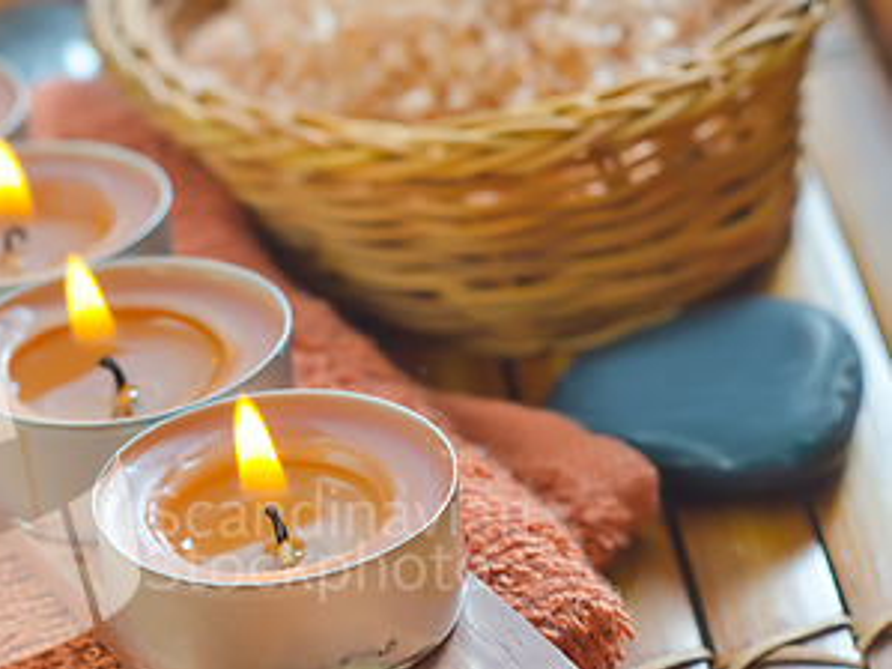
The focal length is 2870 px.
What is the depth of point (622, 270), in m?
0.388
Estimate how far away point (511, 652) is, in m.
0.306
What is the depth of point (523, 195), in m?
0.375
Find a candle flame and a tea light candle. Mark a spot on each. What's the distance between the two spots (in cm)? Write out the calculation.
Candle flame: at (258, 452), depth ≈ 30.9 cm
Tea light candle: at (281, 548), depth ≈ 30.4 cm
Gap in the image plane ≈ 1.0 cm
Depth gap = 30.9 − 30.4 = 0.5 cm
Straight-line distance = √(gap in the image plane² + depth gap²) = √(1.0² + 0.5²) = 1.1 cm
